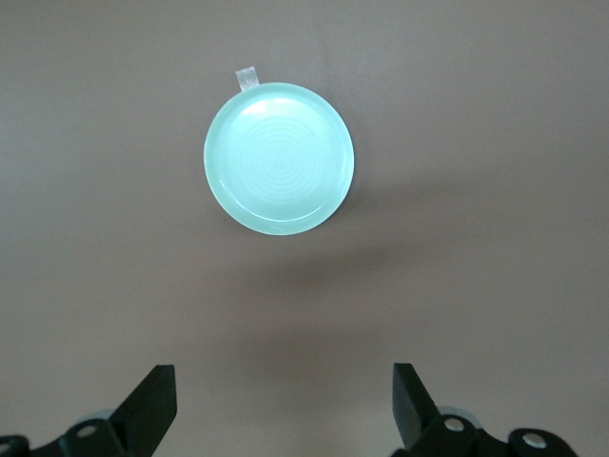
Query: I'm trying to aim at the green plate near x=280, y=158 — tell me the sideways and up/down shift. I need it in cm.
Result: Left: 2.4 centimeters / up: 12.8 centimeters.
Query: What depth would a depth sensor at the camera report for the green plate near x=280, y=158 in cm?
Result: 45.7 centimeters.
